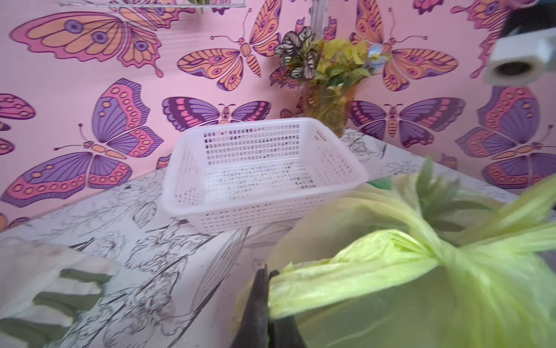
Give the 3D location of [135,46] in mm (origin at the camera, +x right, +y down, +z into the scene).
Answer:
(-286, -249, 419)

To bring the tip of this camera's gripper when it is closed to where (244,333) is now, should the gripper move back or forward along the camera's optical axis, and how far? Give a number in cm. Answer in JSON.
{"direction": "back", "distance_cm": 3.5}

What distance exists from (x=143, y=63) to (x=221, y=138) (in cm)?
22.7

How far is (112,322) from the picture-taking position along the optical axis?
0.266m

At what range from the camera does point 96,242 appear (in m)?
0.359

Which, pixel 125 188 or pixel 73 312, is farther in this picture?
pixel 125 188

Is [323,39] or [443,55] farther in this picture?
[323,39]

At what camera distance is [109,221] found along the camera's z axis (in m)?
0.395

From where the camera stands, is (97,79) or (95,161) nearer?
(97,79)

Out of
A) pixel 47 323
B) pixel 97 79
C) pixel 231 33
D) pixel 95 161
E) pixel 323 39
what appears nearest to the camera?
pixel 47 323

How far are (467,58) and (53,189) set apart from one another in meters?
0.980

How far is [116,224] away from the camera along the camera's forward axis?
15.37 inches

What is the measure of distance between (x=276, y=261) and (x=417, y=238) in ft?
0.376

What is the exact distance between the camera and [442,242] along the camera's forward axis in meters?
0.104

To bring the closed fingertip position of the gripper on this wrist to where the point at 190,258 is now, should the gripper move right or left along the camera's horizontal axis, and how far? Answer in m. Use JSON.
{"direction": "left", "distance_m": 0.136}

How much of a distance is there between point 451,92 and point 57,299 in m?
0.881

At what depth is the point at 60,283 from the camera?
0.964 ft

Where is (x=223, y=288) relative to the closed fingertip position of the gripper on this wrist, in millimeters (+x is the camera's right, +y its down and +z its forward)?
(-70, 120, 207)

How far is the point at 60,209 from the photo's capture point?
41.6 centimetres

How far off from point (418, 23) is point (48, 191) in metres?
0.950

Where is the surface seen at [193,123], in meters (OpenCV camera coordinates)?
(-0.222, -0.129, 0.573)

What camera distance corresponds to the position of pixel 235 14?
20.73 inches

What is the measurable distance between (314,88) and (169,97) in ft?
1.298

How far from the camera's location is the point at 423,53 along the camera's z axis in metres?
0.516

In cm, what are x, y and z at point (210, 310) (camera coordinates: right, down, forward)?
(-8.3, 18.8, 27.9)

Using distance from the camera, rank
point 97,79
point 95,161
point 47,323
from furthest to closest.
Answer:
point 95,161 → point 97,79 → point 47,323

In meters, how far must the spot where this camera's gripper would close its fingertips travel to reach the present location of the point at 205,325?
0.241
